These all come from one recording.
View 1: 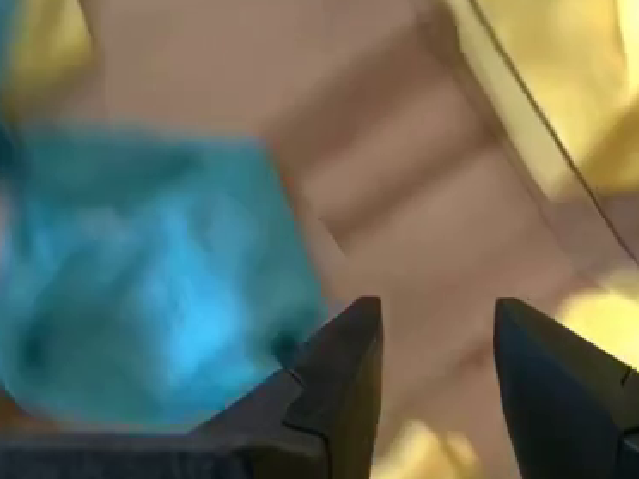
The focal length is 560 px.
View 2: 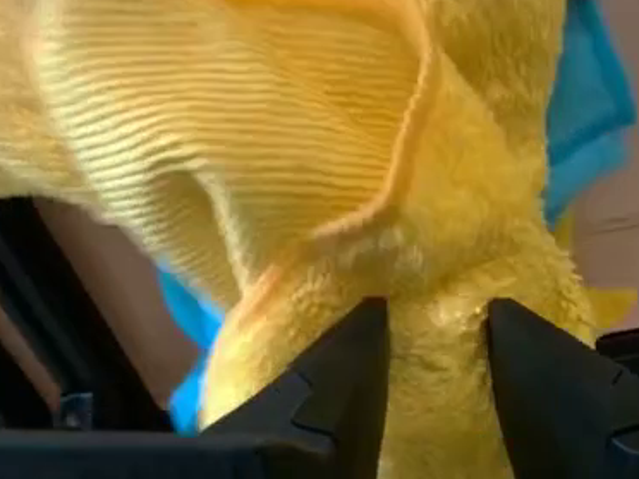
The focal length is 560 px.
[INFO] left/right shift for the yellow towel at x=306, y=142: 26 mm to the left
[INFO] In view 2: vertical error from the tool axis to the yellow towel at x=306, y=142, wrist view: 36 mm up
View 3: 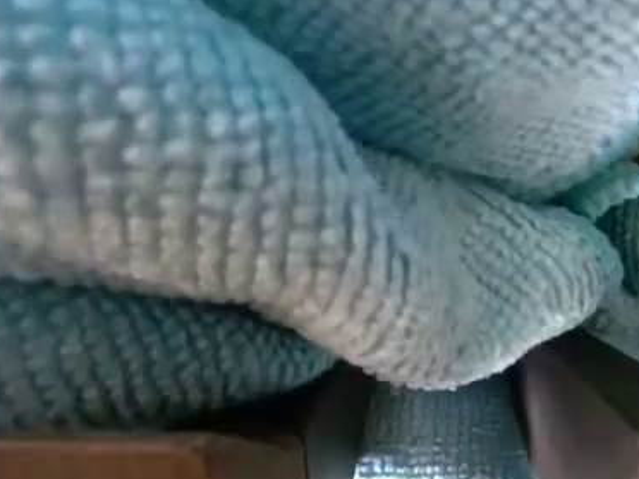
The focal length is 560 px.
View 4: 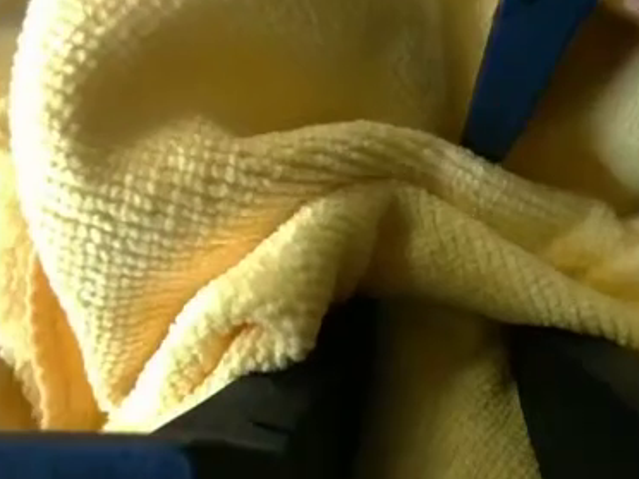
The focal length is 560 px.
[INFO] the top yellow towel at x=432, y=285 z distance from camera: 88 mm
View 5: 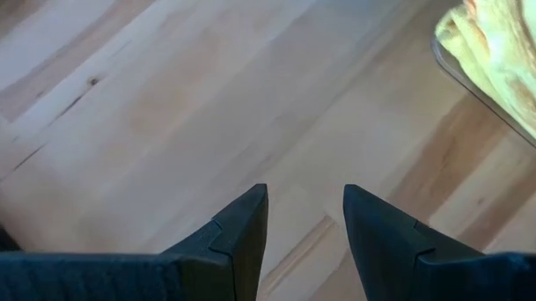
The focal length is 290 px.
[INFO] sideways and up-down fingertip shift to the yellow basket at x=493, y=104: 152 mm to the right, 14 mm up
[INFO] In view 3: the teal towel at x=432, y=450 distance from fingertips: 27 mm
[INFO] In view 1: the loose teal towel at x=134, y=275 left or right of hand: left
